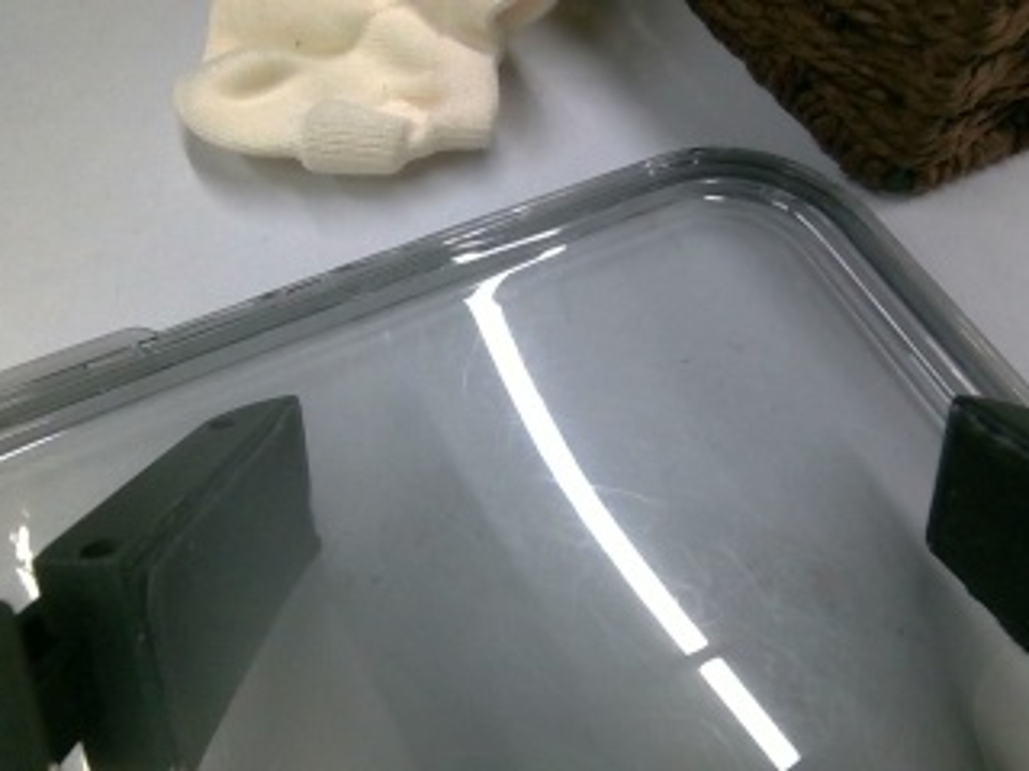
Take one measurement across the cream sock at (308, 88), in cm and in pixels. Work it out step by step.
Real size: about 6.4 cm
Edges: (178, 88), (496, 88)
Size in pixels = 496 - 178 = 318 px
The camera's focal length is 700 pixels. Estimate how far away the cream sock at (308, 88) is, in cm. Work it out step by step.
Distance = focal length * real size / size in pixels = 700 * 6.4 / 318 = 14.1 cm
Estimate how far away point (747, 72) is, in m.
0.154
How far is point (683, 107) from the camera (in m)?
0.150
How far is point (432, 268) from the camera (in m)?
0.129
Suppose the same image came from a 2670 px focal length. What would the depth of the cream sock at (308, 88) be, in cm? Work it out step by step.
Distance = focal length * real size / size in pixels = 2670 * 6.4 / 318 = 53.7 cm
